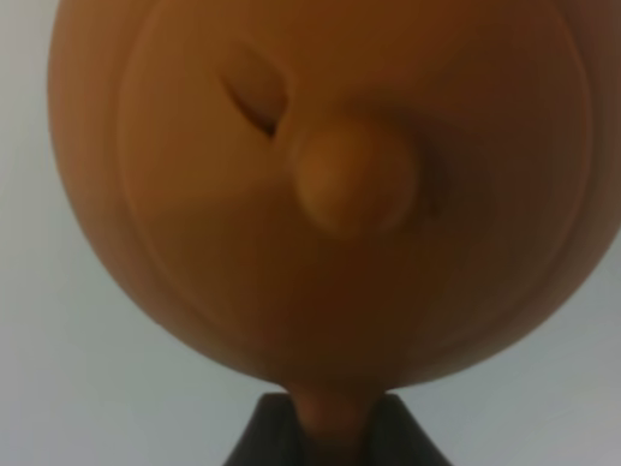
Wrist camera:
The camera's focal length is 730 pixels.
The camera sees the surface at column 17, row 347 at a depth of 26.0 cm.
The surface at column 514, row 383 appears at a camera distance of 26.7 cm.
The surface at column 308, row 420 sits 10.5 cm from the camera.
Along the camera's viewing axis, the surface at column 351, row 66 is 8.6 cm out.
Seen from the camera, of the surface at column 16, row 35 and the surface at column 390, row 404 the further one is the surface at column 16, row 35.
